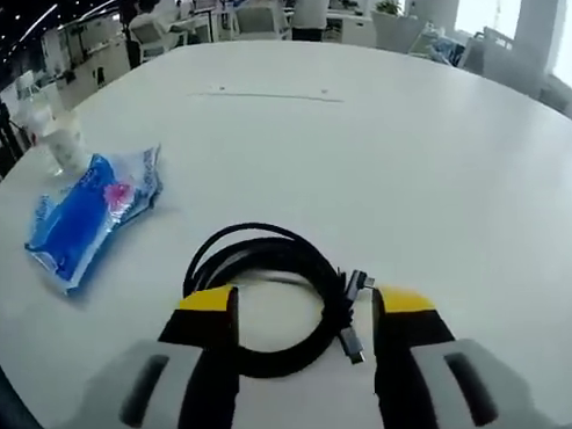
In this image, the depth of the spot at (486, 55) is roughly 65.8 cm.
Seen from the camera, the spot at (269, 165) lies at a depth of 26.7 cm.
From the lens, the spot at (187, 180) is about 25.3 cm away.
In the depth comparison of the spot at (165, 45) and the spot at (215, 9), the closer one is the spot at (165, 45).
